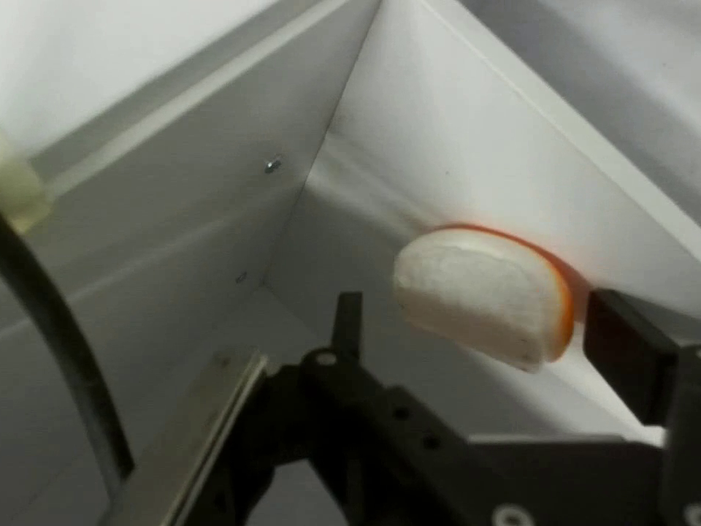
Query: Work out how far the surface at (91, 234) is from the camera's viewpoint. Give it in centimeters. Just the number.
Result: 11.8
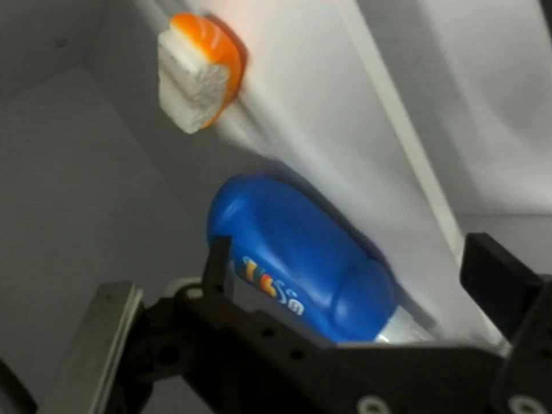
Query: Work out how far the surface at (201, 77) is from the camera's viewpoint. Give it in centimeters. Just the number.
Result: 17.6
